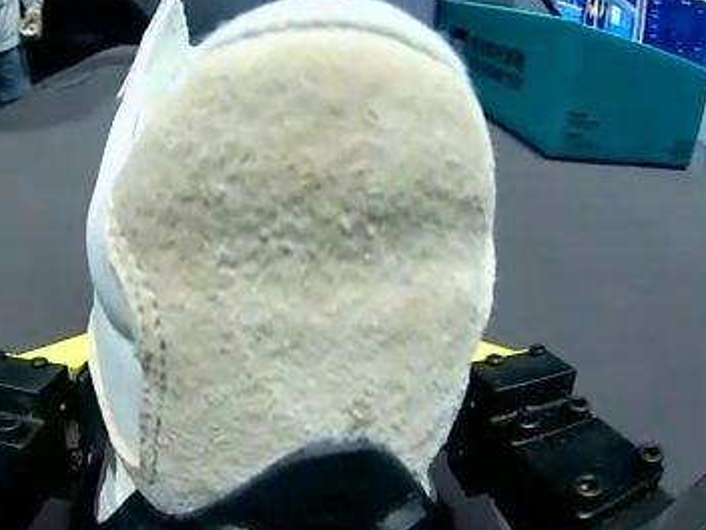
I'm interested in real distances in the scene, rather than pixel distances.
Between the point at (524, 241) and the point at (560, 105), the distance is 0.21 m.
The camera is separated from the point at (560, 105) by 0.37 m.
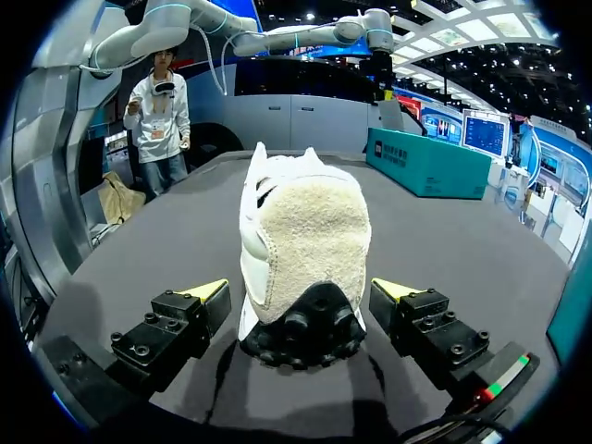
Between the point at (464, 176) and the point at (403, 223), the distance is 0.31 m.
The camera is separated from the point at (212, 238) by 0.24 m.
